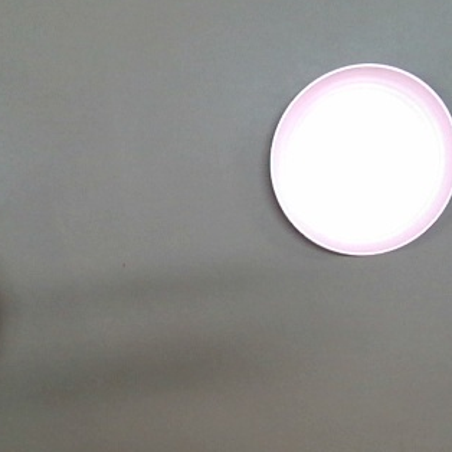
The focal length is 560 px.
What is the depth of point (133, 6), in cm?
58.7
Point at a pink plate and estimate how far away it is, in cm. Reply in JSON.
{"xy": [366, 148], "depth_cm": 59.3}
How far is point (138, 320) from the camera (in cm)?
65.1
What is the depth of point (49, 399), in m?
0.676
